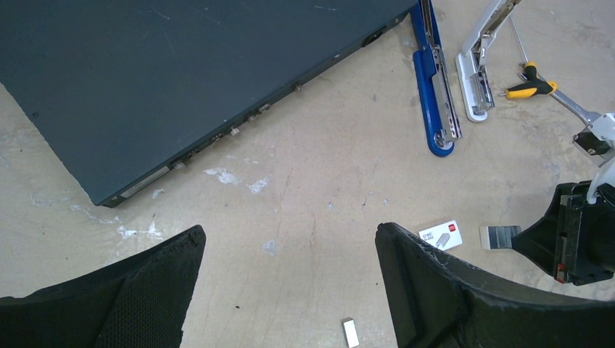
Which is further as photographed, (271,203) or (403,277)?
(271,203)

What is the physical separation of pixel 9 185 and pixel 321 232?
1.038ft

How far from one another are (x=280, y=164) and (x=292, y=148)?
25 mm

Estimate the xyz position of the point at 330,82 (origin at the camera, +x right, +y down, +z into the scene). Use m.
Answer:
(0.024, -0.122, 0.401)

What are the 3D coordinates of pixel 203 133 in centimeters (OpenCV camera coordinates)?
(-10.8, -4.3, 30.9)

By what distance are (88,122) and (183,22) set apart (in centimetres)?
14.0

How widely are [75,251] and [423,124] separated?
426 mm

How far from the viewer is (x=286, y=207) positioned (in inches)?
14.03

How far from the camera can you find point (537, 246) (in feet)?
1.161

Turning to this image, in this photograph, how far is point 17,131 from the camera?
0.310m

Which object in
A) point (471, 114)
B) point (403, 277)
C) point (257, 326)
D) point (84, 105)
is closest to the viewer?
point (403, 277)

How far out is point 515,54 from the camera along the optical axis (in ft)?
1.591

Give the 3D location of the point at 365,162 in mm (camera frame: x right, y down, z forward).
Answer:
(66, -18, 390)

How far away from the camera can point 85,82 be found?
29.3 cm

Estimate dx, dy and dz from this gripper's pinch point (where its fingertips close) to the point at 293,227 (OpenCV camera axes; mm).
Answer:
(-13, 32, 206)

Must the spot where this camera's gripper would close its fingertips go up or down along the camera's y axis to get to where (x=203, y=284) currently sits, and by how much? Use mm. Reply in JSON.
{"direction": "down", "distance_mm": 86}

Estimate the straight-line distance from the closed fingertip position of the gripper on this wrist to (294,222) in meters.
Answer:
0.209

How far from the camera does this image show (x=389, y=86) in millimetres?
420

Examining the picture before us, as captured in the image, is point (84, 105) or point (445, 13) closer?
point (84, 105)

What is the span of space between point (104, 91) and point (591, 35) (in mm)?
740

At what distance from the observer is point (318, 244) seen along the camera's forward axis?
357 mm

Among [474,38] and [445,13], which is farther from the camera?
[445,13]

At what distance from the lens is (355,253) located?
365mm

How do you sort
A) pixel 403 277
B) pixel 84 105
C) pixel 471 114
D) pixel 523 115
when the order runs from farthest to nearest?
pixel 523 115
pixel 471 114
pixel 84 105
pixel 403 277

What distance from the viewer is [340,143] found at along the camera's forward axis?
387 millimetres

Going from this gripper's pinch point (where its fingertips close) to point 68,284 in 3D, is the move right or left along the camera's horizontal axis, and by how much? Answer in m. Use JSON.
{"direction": "left", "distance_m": 0.054}
